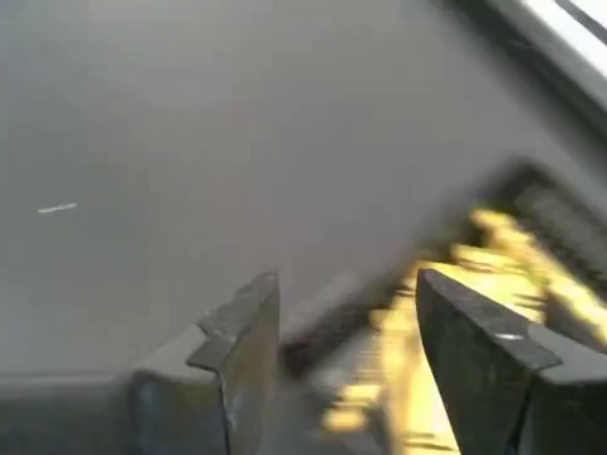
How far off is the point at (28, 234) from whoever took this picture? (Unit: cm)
Its depth is about 23.7 centimetres.
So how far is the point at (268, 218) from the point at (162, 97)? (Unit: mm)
About 117 millimetres, straight-line.
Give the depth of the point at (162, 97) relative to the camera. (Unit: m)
It's roughly 0.276 metres from the lens.
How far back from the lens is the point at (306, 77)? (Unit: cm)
27.8 centimetres.
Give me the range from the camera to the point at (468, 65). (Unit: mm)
Depth: 277 millimetres.
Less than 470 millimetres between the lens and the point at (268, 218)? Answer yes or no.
yes
